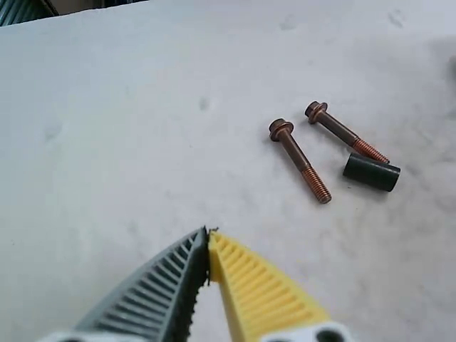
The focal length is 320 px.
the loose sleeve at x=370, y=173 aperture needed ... 1.7cm
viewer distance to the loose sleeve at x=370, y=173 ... 21.8cm
